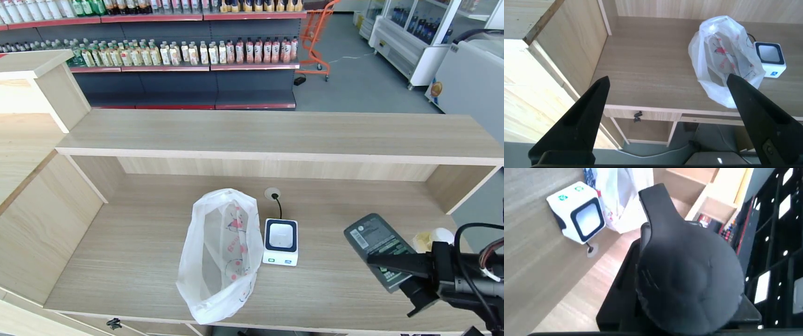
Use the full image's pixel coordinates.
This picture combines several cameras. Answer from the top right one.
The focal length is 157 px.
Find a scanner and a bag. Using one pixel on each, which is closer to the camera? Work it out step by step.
Scanner: at (770, 58), depth ~ 50.6 cm
Bag: at (726, 55), depth ~ 57.0 cm
Depths: 50.6 < 57.0
Answer: scanner
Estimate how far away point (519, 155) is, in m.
1.048
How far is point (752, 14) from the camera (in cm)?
66.8
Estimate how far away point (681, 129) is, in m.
1.118
